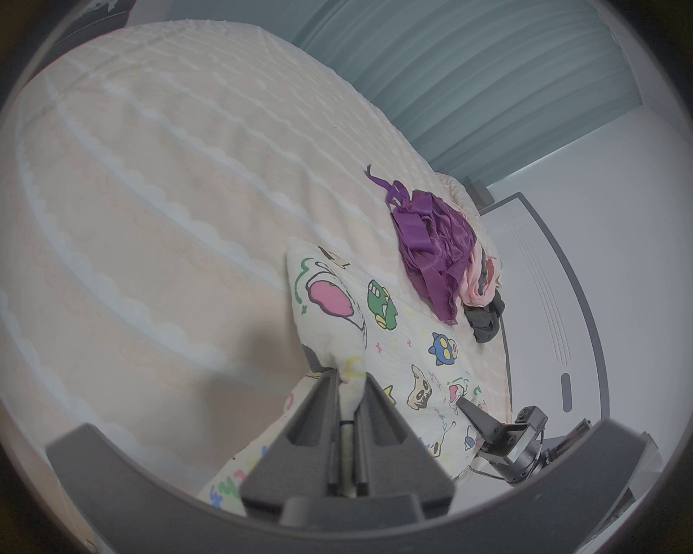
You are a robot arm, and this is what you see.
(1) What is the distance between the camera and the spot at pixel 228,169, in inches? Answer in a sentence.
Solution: The camera is separated from the spot at pixel 228,169 by 5.9 inches.
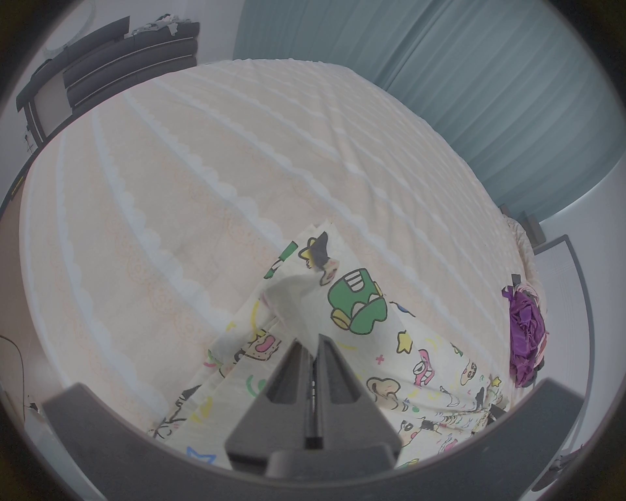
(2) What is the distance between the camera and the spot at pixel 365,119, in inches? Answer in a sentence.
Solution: The camera is separated from the spot at pixel 365,119 by 12.8 inches.
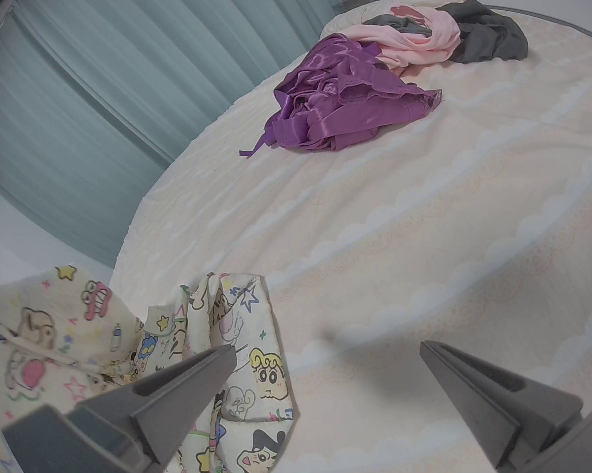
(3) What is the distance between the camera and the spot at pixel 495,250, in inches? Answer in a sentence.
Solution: The camera is separated from the spot at pixel 495,250 by 3.6 inches.
